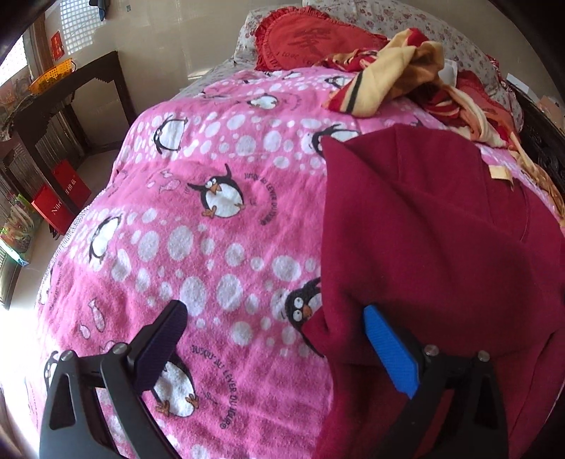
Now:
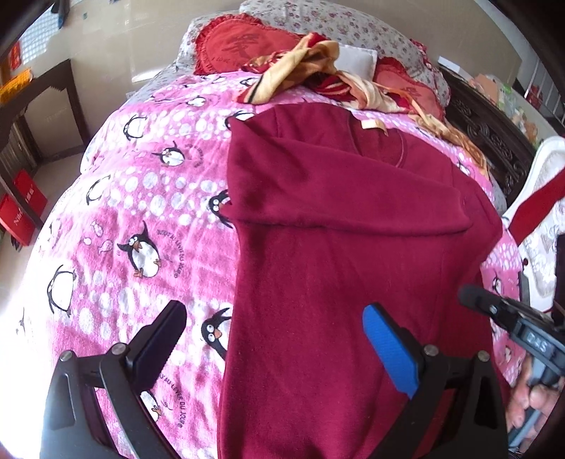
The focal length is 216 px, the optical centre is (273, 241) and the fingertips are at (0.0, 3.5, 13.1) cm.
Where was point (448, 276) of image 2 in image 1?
out of view
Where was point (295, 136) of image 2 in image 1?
[422, 184]
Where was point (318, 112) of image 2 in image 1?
[453, 148]
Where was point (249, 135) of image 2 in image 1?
[361, 175]
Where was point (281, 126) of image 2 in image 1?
[404, 164]
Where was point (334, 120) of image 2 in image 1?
[469, 164]
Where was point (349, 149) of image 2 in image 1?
[484, 212]
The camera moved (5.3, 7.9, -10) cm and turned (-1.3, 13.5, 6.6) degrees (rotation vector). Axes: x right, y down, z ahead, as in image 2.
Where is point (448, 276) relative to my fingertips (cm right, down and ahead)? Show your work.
Same point in image 1: out of view, so can't triangulate
Estimated depth ≈ 20.8 cm
Right of the camera ≈ 22.5 cm
Down from the camera ≈ 4.5 cm
Offset = (right, down, depth) - fingertips = (22.5, 4.5, 20.8) - (0.0, 3.5, 13.1) = (22.5, 1.0, 7.7) cm
Between the fingers? no
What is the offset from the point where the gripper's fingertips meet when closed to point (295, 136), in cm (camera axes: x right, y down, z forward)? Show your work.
Same point in image 1: (422, 184)
Lens distortion: too large to triangulate
Estimated depth ≈ 26.7 cm
Right of the camera ≈ 2.9 cm
Down from the camera ≈ -14.2 cm
Offset = (right, down, depth) - fingertips = (2.9, -14.2, 26.7) - (0.0, 3.5, 13.1) = (2.9, -17.7, 13.6) cm
Between the fingers? no
